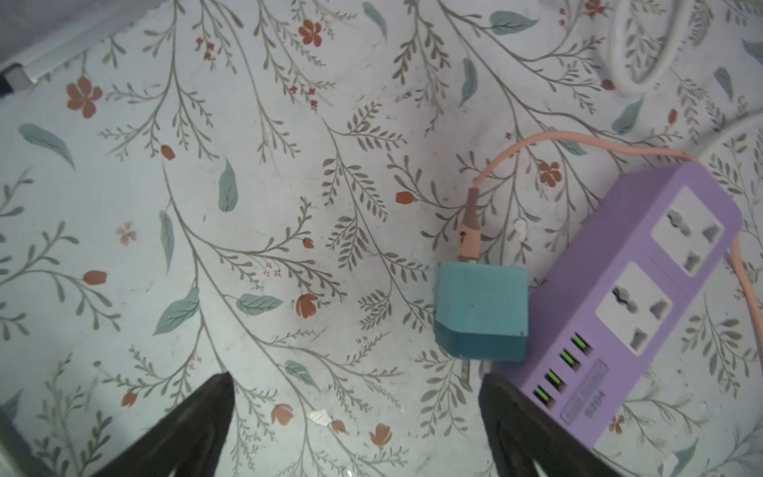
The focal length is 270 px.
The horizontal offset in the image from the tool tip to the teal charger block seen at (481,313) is 5.8 centimeters to the right.
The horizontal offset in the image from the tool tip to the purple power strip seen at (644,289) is 13.9 centimeters to the right.
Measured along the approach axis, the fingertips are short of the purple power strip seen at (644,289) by 4.3 centimeters.
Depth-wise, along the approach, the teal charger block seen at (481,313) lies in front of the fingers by 3.7 centimeters.
